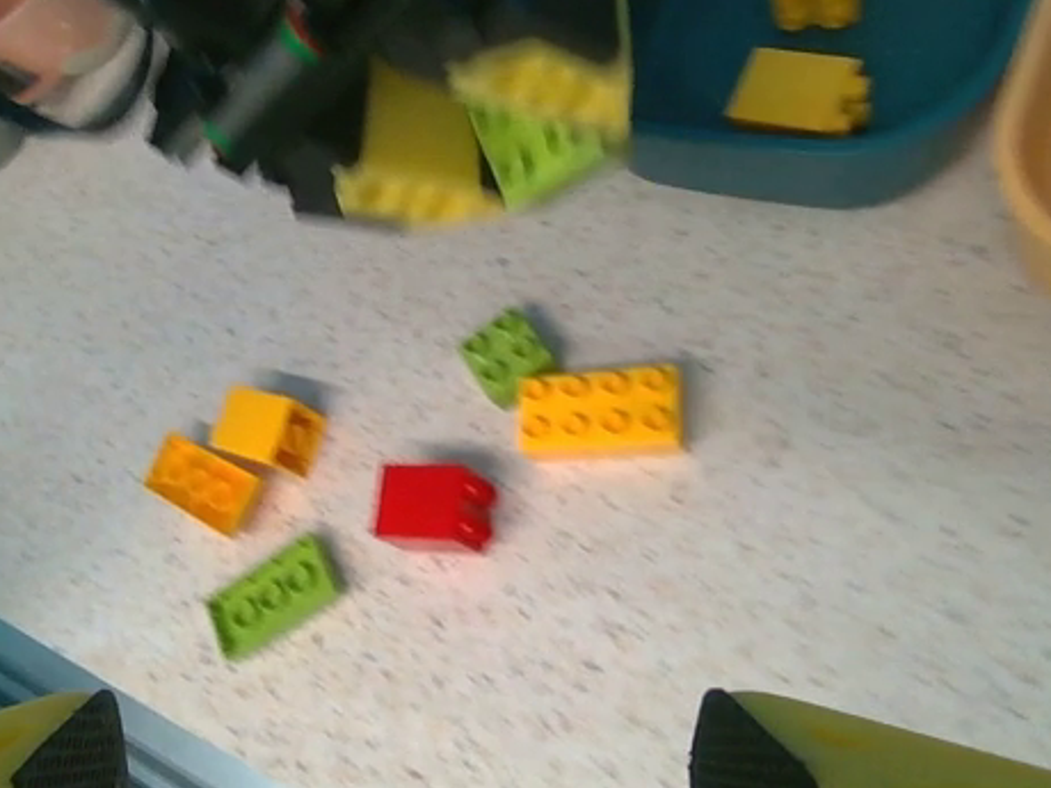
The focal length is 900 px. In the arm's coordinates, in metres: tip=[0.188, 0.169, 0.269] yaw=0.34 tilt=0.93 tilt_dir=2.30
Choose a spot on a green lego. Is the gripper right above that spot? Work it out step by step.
Green lego: at (506, 357)
Where the gripper would land: (743, 747)
Gap right in the image ≈ -0.072 m
Gap up in the image ≈ 0.155 m
Image right, in the arm's axes = (cos(yaw), sin(yaw)) = (cos(0.34), sin(0.34)) = (0.943, 0.333)
Image up, in the arm's axes = (-sin(yaw), cos(yaw)) = (-0.333, 0.943)
Move = gap right · image right + gap up · image up = -0.072 · (0.943, 0.333) + 0.155 · (-0.333, 0.943) = (-0.120, 0.122) m
Target = tip + move = (0.188, 0.169) + (-0.120, 0.122) = (0.068, 0.291) m
Distance to move = √((-0.120)² + 0.122²) = 0.171 m
Lined up (within 0.02 m)? 0.171 ≥ 0.02, so no
